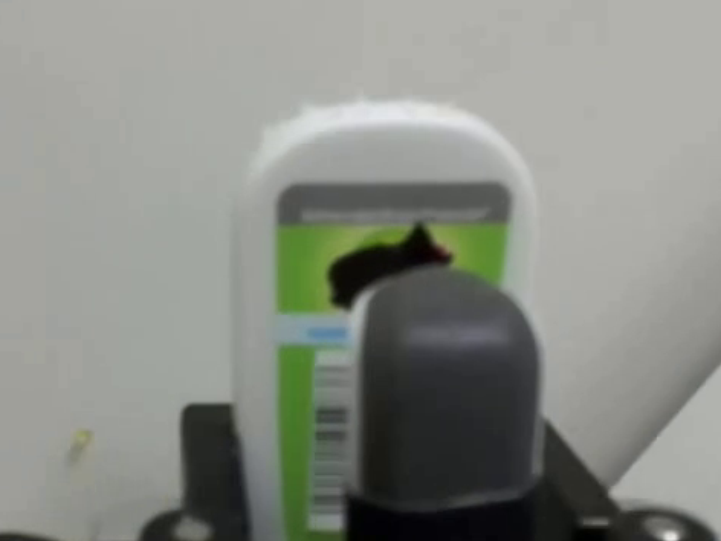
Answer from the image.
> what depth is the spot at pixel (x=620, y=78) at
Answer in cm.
24.3 cm
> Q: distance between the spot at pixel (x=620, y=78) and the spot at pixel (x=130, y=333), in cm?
11.1 cm
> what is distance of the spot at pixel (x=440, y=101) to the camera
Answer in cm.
22.9 cm
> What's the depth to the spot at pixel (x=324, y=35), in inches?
8.5 in
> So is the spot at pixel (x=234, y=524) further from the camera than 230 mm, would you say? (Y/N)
N
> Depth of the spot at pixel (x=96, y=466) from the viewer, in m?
0.227 m
